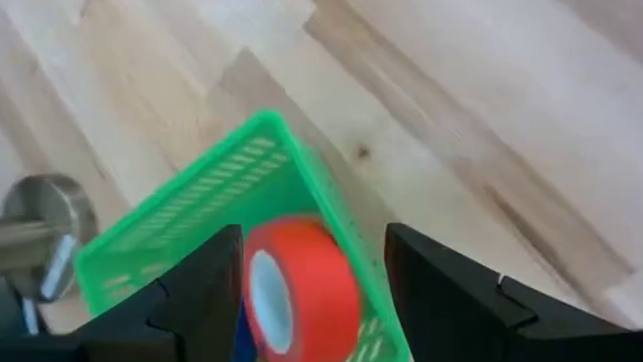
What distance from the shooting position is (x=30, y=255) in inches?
10.72

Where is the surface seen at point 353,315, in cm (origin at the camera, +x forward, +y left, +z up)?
(17.4, -1.3, -5.5)

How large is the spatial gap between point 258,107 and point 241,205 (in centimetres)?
5.7

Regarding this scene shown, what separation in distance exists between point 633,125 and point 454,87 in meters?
0.07

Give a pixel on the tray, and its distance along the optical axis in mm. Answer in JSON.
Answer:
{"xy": [194, 208], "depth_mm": 222}

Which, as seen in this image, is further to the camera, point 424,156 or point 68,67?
point 68,67

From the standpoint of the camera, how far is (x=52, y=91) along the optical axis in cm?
30.5

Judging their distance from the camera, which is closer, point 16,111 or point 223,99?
point 223,99

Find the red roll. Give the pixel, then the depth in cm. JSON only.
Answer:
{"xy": [301, 310], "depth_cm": 16.5}

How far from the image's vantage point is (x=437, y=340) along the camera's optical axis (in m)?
0.08

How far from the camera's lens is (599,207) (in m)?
0.19

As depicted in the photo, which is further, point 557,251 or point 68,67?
point 68,67

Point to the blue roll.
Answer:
(237, 353)

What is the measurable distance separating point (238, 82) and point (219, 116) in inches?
0.94

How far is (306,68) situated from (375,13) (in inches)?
1.74

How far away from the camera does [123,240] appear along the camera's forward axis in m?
0.22

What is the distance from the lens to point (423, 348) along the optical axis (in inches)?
3.44

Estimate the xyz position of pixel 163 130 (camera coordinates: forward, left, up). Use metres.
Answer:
(0.266, 0.103, 0.033)

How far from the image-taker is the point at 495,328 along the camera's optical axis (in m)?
0.07

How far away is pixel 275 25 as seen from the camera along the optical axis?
231mm
